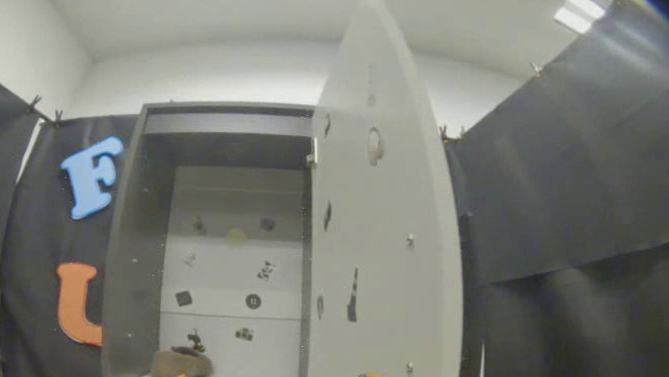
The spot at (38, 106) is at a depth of 94.1 centimeters.
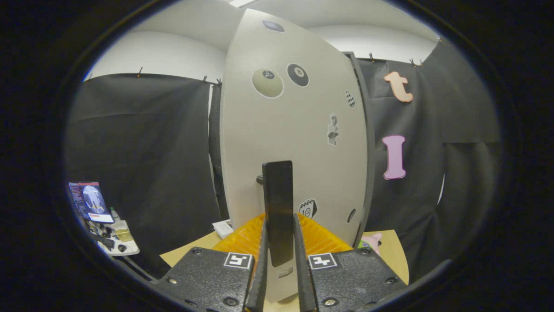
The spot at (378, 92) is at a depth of 72.4 centimeters.
